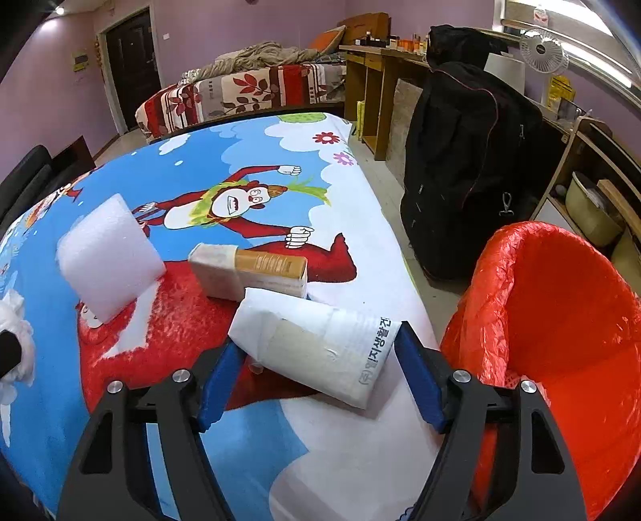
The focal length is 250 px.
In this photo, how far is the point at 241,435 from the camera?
96mm

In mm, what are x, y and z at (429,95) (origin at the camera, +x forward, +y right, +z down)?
(604, 345, -546)

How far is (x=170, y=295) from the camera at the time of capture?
0.147 metres

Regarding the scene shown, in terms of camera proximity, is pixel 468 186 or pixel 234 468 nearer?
pixel 234 468

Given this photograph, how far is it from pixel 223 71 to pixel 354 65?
4.182 ft

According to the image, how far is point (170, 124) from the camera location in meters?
1.610

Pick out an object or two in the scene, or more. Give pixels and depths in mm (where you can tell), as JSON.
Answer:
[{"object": "black bag", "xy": [461, 160], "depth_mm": 548}, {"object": "red bag", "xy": [561, 321]}]

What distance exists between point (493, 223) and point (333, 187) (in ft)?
1.947

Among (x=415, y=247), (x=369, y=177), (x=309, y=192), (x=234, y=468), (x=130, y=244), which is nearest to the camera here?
(x=234, y=468)

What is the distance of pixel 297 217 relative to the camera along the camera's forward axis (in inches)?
7.62

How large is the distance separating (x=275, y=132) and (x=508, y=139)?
1.742 ft

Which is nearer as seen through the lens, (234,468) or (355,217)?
(234,468)

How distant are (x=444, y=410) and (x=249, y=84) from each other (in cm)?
221.2

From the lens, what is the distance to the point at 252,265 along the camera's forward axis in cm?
12.1

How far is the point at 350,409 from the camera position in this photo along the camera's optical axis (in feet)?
0.348

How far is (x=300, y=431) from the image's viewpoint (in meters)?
0.099

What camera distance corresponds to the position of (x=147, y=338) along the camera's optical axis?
0.412ft

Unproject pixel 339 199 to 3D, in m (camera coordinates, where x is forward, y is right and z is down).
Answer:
(0.207, 0.014, -0.056)
